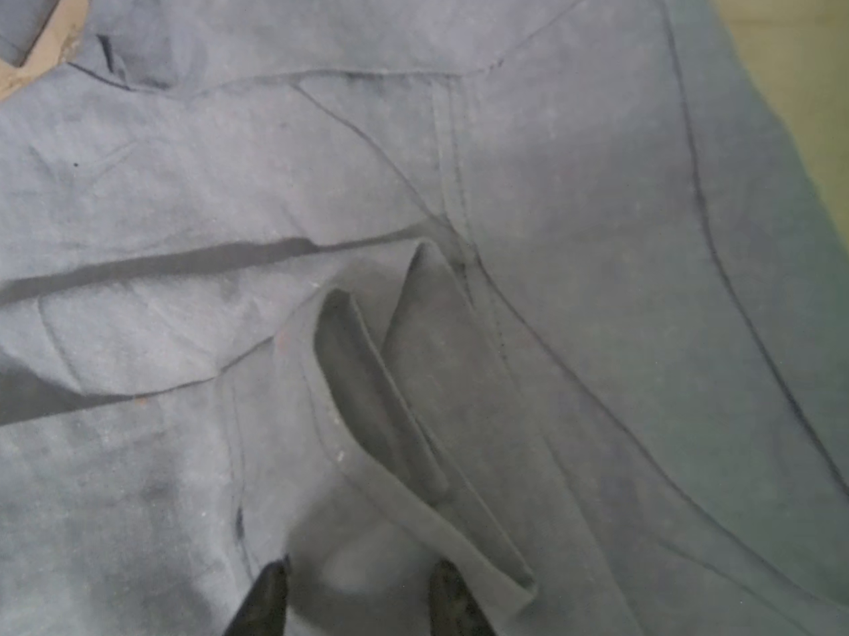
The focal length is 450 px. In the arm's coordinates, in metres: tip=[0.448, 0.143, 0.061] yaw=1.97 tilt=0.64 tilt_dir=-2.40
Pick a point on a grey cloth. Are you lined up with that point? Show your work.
Grey cloth: at (376, 280)
Going straight down, the gripper lands at: (352, 595)
Offset right in the image ≈ 0.002 m
Offset up in the image ≈ 0.067 m
Image right, in the arm's axes = (cos(yaw), sin(yaw)) = (cos(1.97), sin(1.97)) = (-0.389, 0.921)
Image up, in the arm's axes = (-sin(yaw), cos(yaw)) = (-0.921, -0.389)
Move = offset right * image right + offset up * image up = 0.002 * (-0.389, 0.921) + 0.067 * (-0.921, -0.389) = (-0.062, -0.024) m
Target = tip + move = (0.448, 0.143) + (-0.062, -0.024) = (0.386, 0.119) m
Length of the move = sqrt((-0.062)^2 + (-0.024)^2) = 0.066 m
Lined up (within 0.02 m)? 0.066 >= 0.02, so no
